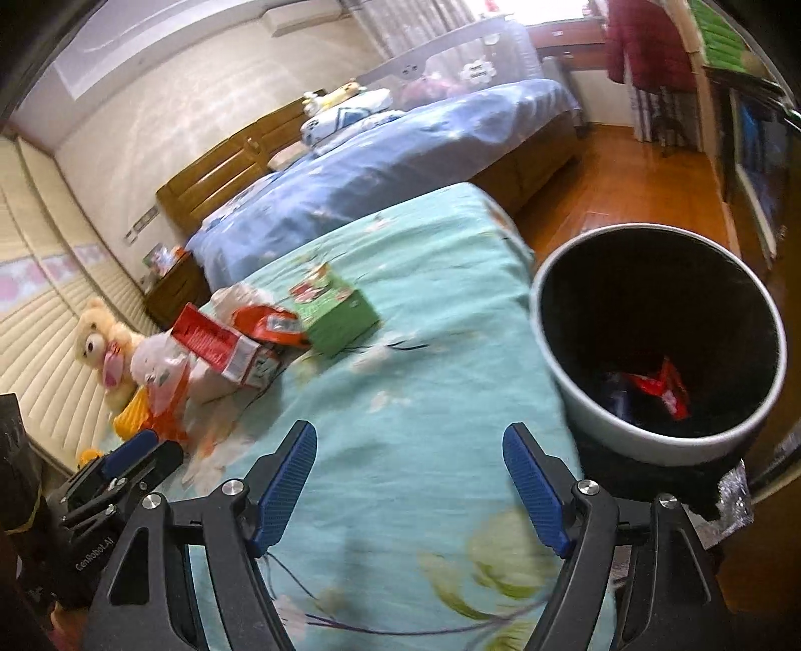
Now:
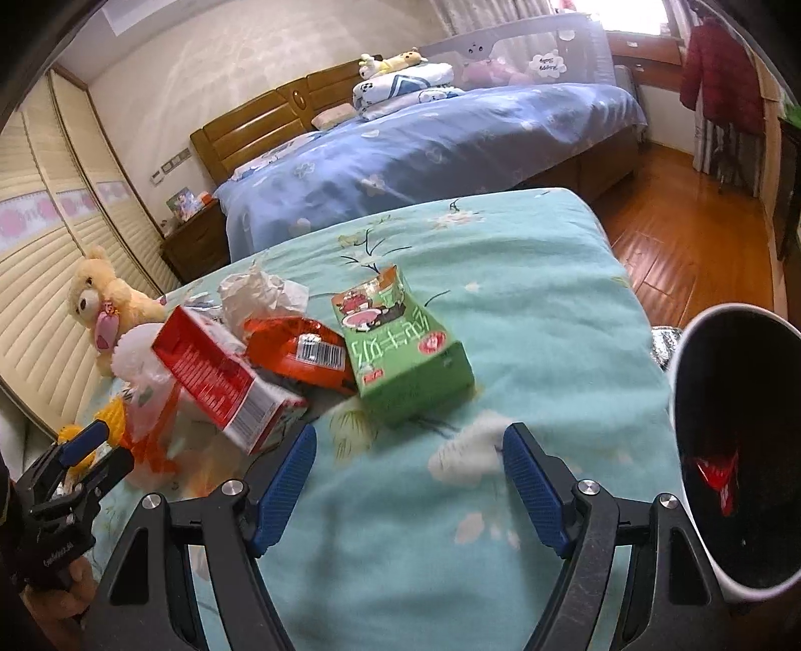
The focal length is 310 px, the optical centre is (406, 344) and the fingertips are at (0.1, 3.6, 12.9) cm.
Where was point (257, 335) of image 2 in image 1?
[240, 316]
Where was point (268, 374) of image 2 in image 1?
[249, 338]
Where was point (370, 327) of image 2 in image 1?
[311, 299]
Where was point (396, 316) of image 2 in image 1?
[327, 289]
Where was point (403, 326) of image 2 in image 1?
[331, 293]
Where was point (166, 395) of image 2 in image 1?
[179, 375]
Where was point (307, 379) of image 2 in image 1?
[275, 340]
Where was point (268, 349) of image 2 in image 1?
[248, 324]
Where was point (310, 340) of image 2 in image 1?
[276, 318]
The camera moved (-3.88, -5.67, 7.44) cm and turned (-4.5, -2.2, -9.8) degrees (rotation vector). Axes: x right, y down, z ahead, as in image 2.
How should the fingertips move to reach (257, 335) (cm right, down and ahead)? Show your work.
Match in image 1: (240, 316)
Lens distortion: too large to triangulate
Estimated depth ≈ 14.9 cm
Right of the camera ≈ -7.8 cm
Down from the camera ≈ -0.5 cm
Offset = (right, down, depth) - fingertips = (-7.8, -0.5, 14.9) - (0.1, 3.6, 12.9) = (-7.9, -4.1, 2.0) cm
Would the fingertips close on that exact spot? no
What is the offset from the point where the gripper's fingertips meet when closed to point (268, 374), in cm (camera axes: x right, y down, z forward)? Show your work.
Match in image 1: (249, 338)
Lens distortion: too large to triangulate
Estimated depth ≈ 14.6 cm
Right of the camera ≈ -7.0 cm
Down from the camera ≈ 1.5 cm
Offset = (right, down, depth) - fingertips = (-7.0, 1.5, 14.6) - (0.1, 3.6, 12.9) = (-7.1, -2.1, 1.7) cm
Would the fingertips close on that exact spot? no
